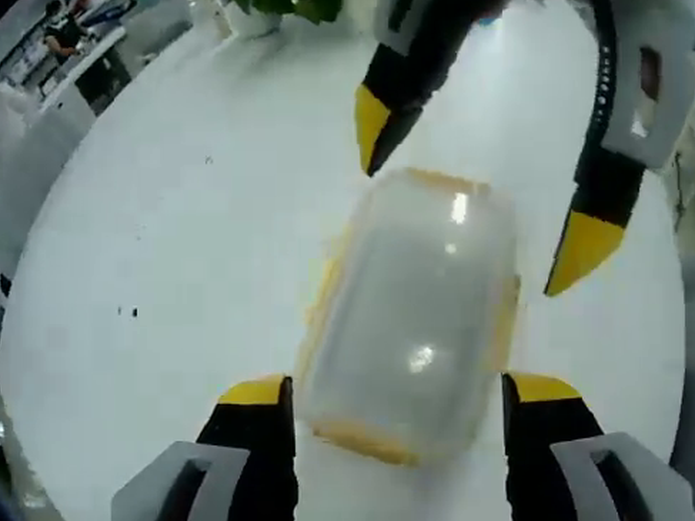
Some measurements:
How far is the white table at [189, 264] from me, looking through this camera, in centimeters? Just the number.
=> 28.7
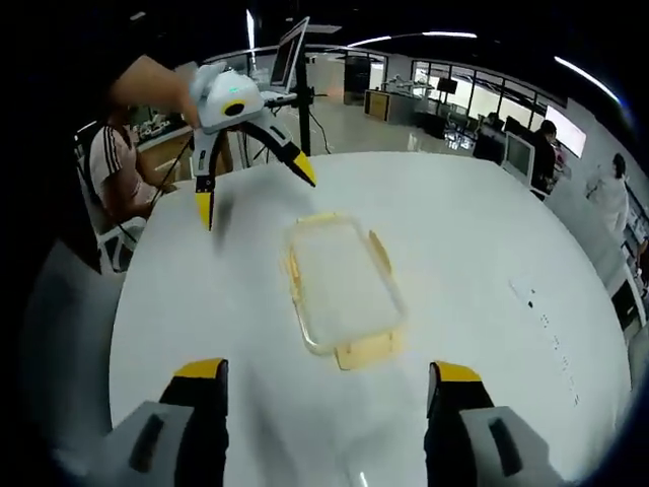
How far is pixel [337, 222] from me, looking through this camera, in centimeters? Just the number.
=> 30.8
